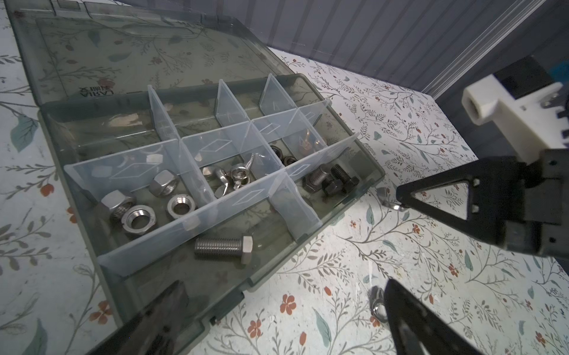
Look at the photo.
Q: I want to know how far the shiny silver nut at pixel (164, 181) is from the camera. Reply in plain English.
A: Roughly 0.177m from the viewpoint.
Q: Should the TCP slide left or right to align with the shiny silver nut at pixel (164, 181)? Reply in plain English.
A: It's left for the shiny silver nut at pixel (164, 181).
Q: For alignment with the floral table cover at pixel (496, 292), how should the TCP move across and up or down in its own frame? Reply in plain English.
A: The in-plane displacement from the gripper axis to the floral table cover at pixel (496, 292) amounts to 0.335m right and 0.206m down.
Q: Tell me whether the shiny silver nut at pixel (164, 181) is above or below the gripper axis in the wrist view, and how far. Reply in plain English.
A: Moving 0.004m up aligns it.
